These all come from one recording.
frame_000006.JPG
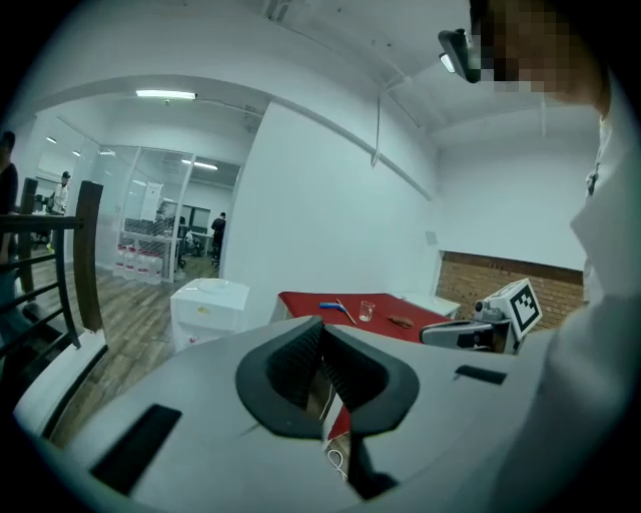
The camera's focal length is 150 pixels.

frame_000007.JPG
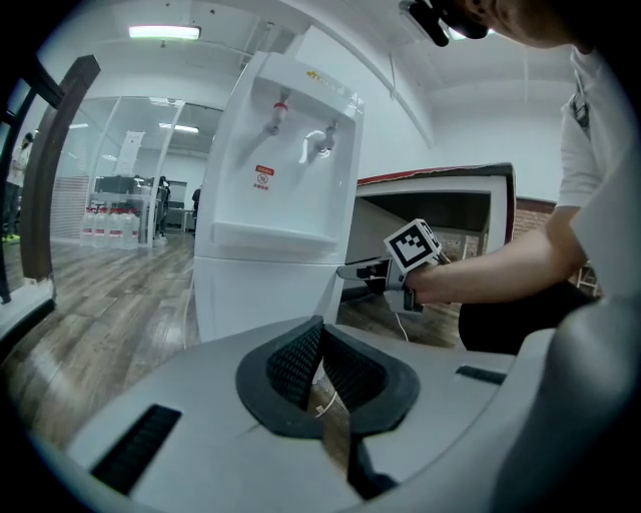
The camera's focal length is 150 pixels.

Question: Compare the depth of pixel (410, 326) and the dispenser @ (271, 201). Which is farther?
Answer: The farther one is pixel (410, 326).

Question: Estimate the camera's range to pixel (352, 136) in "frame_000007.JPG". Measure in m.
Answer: 0.30 metres or so.

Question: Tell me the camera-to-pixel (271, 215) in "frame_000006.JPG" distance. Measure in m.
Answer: Close to 0.95 metres.

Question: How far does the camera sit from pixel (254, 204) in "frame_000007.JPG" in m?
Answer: Around 0.25 metres.

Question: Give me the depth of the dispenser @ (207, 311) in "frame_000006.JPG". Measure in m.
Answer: 0.47 metres.

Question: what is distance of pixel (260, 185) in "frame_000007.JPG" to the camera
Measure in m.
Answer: Somewhere near 0.25 metres.

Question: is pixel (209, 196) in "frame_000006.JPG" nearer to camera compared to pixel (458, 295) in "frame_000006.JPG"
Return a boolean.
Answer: false

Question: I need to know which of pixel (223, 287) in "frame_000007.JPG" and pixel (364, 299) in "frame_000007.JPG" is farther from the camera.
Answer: I'd go with pixel (364, 299) in "frame_000007.JPG".

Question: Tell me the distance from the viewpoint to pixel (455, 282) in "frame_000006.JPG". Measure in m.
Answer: 1.72 metres from the camera.

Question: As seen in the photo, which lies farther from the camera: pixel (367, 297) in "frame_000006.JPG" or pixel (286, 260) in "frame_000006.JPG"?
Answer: Pixel (367, 297) in "frame_000006.JPG" is further.

